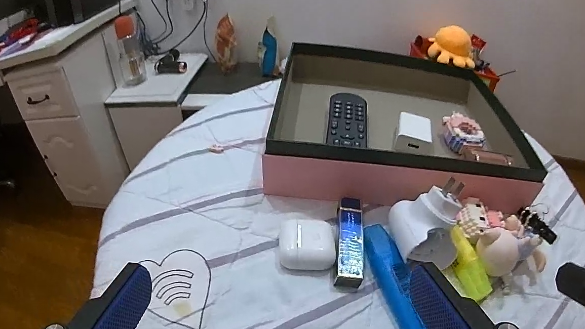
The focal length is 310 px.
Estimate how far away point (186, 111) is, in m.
1.01
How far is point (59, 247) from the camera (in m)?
1.03
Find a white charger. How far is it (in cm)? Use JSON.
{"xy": [413, 131], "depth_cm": 31.1}
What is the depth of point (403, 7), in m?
1.01
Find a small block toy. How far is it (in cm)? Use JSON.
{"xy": [464, 133], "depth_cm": 31.0}
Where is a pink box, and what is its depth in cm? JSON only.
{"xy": [397, 179], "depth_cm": 24.9}
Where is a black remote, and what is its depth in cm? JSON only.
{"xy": [346, 121], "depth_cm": 32.9}
